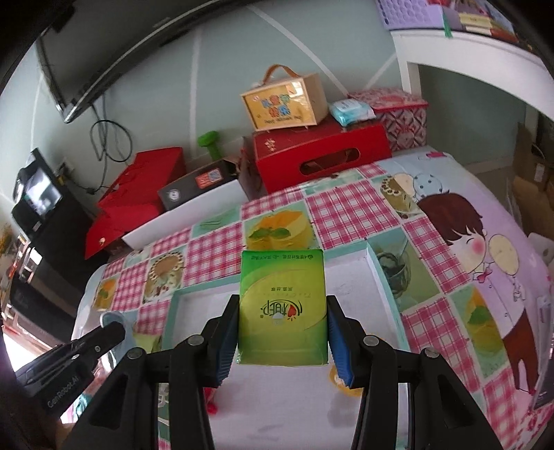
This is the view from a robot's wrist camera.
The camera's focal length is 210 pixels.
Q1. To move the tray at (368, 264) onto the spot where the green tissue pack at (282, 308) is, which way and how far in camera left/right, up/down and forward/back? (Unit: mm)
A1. 108 millimetres left, 6 millimetres down, 146 millimetres back

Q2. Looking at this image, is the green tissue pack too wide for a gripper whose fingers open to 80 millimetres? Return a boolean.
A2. False

